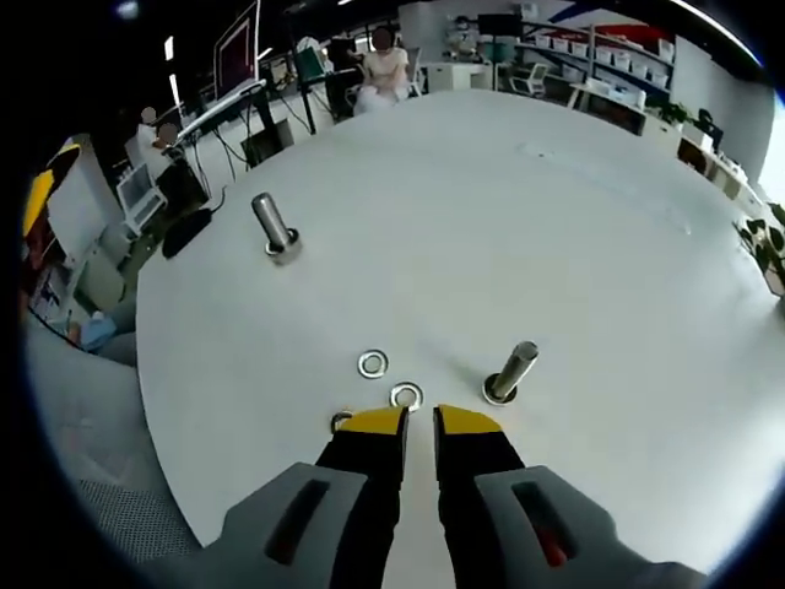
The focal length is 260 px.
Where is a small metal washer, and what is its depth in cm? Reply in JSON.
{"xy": [401, 387], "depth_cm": 14.3}
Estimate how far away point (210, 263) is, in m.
0.242
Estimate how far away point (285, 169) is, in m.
0.374
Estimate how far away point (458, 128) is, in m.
0.407
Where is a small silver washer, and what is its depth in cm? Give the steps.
Pixel: (374, 355)
Opposite edges: (357, 364), (388, 364)
Size in pixels = 388 - 357 = 31 px
Physical size: about 1.9 cm
Depth = focal length * physical size / size in pixels = 260 * 1.9 / 31 = 15.9 cm
